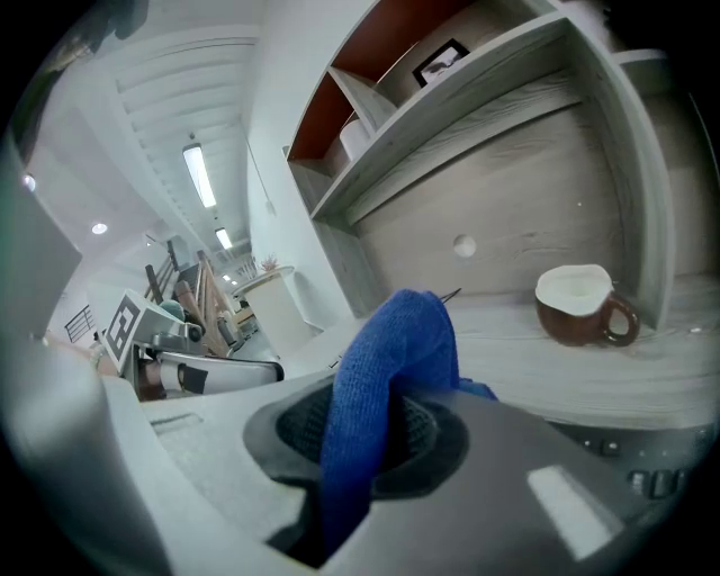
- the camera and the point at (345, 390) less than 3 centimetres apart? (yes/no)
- No
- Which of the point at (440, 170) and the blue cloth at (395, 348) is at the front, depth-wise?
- The blue cloth at (395, 348)
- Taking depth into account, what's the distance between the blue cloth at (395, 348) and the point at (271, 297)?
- 117 centimetres
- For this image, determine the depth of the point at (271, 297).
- 107 centimetres
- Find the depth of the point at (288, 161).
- 44 centimetres
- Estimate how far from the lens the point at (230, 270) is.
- 333 centimetres
